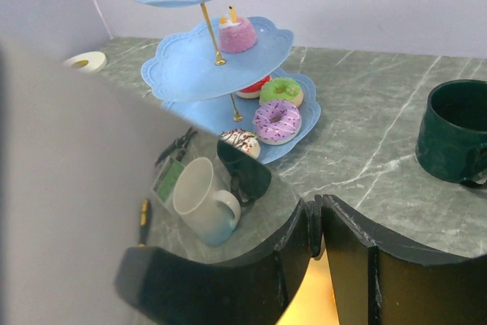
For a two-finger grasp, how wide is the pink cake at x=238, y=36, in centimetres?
5.0 centimetres.
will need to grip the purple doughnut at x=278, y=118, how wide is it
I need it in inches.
2.6 inches.
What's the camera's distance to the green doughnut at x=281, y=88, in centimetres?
45.0 centimetres.
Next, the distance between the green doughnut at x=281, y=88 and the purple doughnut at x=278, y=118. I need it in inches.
2.4 inches.
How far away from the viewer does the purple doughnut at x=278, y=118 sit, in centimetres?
41.6 centimetres.
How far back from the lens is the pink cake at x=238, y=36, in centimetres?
39.4 centimetres.
